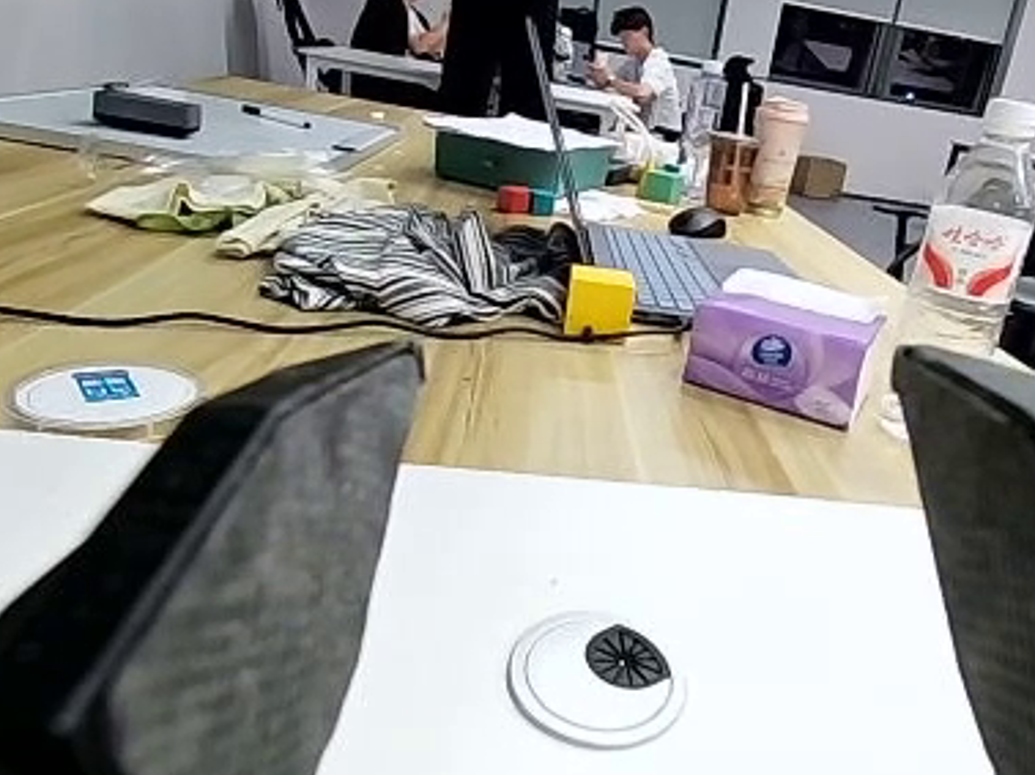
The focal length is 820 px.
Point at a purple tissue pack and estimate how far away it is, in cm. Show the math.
Location: (795, 354)
Edge pixels: (697, 318), (865, 368)
Apparent span = √((865 - 697)² + (368 - 318)²) = 175 px
True span ≈ 11.6 cm
Distance from the camera = focal length · true span / apparent span = 820 · 11.6 / 175 = 54.4 cm
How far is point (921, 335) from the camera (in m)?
0.551
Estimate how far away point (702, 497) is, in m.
0.398
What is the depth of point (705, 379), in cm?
58.3
